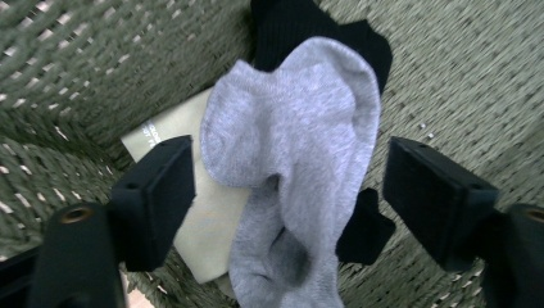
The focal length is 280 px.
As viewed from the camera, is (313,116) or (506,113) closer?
(313,116)

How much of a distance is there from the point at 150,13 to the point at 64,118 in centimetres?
8.3

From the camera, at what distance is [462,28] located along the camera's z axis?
0.653 feet

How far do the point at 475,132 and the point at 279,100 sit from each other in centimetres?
15.3

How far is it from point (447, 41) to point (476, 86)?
1.54 inches

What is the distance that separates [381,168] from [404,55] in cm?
8.2

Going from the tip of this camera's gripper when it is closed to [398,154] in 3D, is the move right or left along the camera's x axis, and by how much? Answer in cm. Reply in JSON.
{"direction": "right", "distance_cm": 3.4}

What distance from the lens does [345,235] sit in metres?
0.18

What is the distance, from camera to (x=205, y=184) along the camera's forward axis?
6.32 inches

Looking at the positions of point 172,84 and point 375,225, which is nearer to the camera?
point 375,225

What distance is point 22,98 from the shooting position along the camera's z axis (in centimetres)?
13.6

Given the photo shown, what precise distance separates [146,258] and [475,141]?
0.23m

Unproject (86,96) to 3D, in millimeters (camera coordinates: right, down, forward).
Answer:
(-114, -35, 170)

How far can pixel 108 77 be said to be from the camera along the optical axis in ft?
0.56

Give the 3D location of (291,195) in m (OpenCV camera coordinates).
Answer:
(0.010, 0.022, 0.147)

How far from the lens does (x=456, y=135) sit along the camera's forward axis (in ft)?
0.66

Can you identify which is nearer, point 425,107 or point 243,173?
point 243,173

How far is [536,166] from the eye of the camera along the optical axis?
0.664 ft

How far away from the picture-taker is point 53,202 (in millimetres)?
118

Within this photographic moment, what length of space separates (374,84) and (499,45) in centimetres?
12.9

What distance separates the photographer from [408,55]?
7.79 inches

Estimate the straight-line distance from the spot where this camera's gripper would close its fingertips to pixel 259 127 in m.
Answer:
0.05

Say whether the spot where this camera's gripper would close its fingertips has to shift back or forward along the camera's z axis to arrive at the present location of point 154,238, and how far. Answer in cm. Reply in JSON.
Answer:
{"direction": "back", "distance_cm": 3.8}

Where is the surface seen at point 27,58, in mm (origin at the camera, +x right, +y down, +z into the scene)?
(-106, -41, 120)

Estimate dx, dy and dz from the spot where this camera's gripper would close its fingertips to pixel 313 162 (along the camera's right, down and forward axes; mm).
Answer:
(13, 2, 40)
